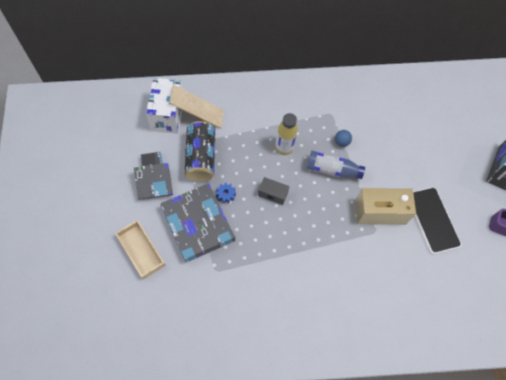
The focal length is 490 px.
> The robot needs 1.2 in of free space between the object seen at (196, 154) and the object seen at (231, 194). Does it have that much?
nope
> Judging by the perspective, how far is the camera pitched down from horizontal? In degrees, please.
66°
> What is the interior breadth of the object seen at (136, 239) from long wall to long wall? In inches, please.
1.9 in
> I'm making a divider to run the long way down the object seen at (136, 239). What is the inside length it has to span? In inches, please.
4.2 in
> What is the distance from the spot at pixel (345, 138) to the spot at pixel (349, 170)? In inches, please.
3.2 in
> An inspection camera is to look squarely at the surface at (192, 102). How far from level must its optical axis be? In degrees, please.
52°
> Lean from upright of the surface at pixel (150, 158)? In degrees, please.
90°
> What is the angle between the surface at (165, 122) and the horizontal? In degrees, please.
90°
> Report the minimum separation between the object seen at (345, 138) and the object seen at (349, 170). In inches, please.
1.3 in
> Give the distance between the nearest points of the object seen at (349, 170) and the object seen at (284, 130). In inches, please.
1.6 in
